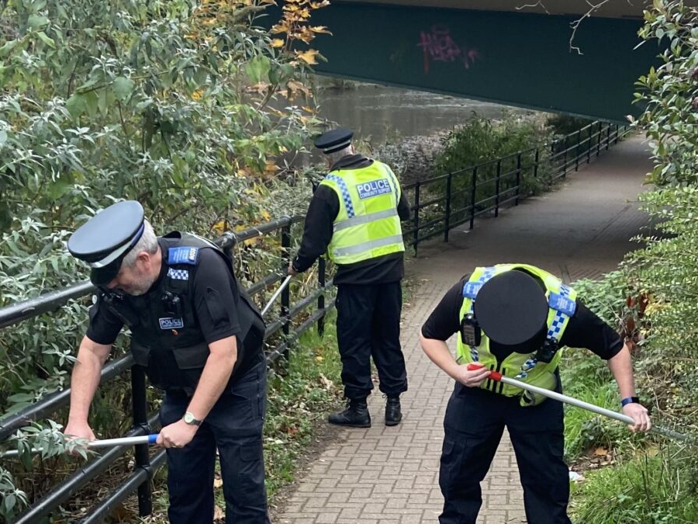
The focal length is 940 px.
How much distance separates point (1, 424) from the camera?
316 cm

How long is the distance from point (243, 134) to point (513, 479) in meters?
2.76

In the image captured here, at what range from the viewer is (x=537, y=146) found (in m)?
20.3

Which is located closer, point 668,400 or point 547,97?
point 668,400

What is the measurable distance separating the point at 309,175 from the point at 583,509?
546 cm

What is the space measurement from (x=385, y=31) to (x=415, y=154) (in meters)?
5.65

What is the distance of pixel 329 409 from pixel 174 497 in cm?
294

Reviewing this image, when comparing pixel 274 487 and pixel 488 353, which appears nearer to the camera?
pixel 488 353

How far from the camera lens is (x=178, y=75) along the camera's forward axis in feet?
16.1

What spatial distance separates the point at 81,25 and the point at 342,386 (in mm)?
3512

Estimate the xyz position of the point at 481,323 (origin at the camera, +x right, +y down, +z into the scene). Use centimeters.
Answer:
(49, 23, 348)

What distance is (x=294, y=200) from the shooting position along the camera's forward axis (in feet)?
28.8

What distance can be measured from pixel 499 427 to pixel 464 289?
0.61m

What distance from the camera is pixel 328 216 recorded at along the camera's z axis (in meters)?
6.08

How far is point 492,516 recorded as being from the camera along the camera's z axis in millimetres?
4774

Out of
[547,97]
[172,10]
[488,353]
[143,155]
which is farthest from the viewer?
[547,97]

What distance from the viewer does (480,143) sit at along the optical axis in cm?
1826

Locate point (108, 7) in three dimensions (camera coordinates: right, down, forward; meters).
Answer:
(-1.27, -1.34, 4.91)

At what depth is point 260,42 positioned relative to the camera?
18.7 feet

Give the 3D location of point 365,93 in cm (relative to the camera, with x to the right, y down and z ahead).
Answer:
(79, -798, 4448)

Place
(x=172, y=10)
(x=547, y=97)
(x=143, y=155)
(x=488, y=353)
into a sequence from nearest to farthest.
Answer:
1. (x=488, y=353)
2. (x=143, y=155)
3. (x=172, y=10)
4. (x=547, y=97)

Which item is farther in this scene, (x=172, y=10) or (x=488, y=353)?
(x=172, y=10)

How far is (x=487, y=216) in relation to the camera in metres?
17.4
